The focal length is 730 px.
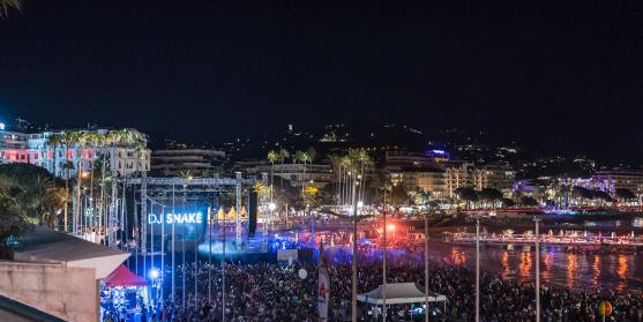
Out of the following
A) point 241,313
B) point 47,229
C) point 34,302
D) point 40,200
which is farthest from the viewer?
point 40,200

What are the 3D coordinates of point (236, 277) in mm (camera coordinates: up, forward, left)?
(-5857, 36634, 4293)

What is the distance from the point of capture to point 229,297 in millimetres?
30876

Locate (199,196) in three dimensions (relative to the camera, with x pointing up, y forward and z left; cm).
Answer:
(-300, 6122, 1028)

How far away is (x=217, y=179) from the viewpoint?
4903 cm

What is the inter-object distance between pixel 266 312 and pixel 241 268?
15.6m

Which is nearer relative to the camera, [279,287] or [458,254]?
[279,287]

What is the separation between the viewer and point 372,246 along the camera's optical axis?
73990 millimetres

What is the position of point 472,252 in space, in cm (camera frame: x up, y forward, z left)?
(-969, 7804, -1605)

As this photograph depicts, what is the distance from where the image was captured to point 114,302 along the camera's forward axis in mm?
29523

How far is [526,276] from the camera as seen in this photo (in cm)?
5519

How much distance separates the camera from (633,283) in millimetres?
51553

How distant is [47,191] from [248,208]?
63.6 ft

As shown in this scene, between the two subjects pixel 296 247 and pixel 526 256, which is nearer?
pixel 296 247

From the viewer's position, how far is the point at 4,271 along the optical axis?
986cm

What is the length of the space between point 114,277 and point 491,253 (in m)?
57.0

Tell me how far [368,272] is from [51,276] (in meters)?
30.9

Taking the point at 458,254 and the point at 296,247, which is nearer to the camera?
the point at 296,247

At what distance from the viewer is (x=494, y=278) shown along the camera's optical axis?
1680 inches

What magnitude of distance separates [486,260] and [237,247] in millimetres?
28773

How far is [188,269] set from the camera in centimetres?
4184

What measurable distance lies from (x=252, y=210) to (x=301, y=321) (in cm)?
3211

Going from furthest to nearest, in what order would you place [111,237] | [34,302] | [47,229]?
[111,237] > [47,229] > [34,302]
